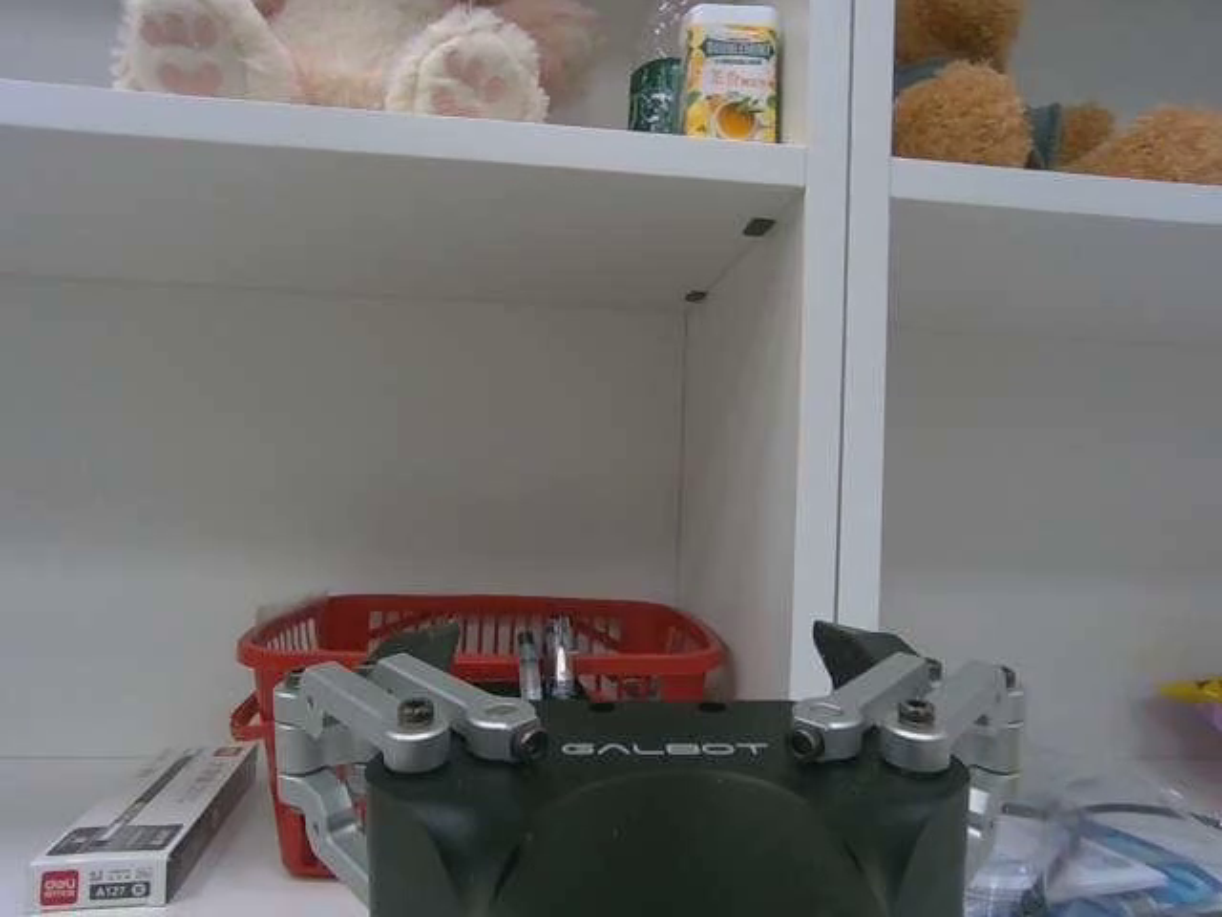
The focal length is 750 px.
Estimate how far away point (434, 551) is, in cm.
52.6
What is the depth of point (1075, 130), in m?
0.479
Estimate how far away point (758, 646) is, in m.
0.352
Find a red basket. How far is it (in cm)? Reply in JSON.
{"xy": [638, 631], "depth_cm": 51.5}
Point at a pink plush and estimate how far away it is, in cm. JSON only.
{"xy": [493, 58], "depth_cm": 32.1}
